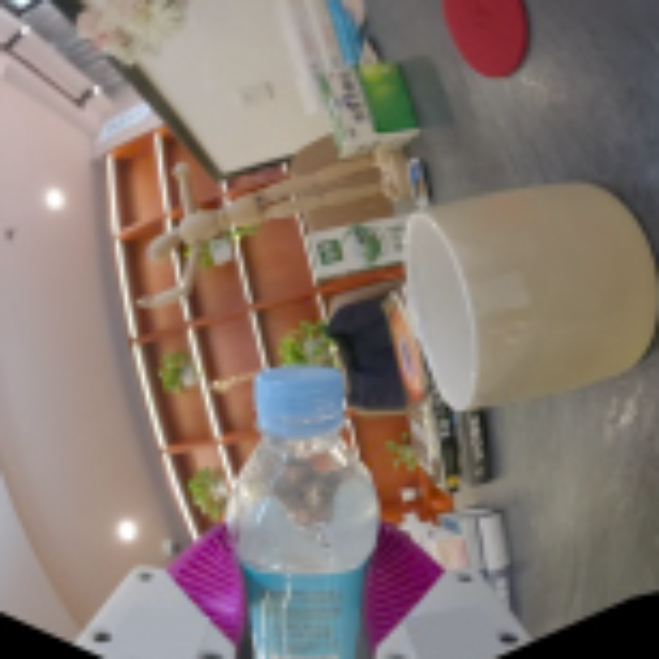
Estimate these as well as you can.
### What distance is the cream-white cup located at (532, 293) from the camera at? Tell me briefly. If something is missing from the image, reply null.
Roughly 0.10 m.

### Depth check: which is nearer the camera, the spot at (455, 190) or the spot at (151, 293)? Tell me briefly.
Going with the spot at (455, 190).

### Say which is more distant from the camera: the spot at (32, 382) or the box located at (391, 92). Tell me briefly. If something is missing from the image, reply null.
The more distant is the spot at (32, 382).

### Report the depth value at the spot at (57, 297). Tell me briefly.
Close to 1.79 m.

